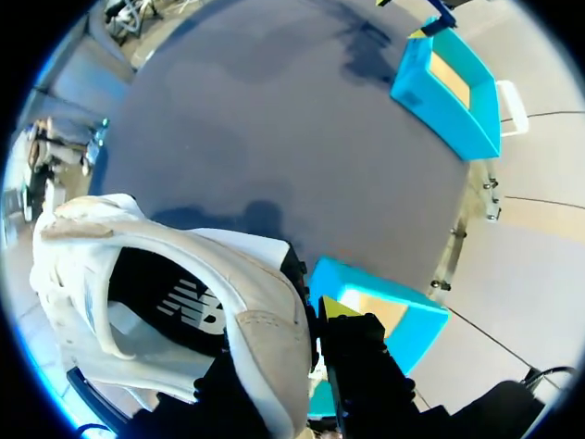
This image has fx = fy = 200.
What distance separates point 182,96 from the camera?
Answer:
The depth is 314 mm.
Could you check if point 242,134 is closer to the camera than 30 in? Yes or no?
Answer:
Yes.
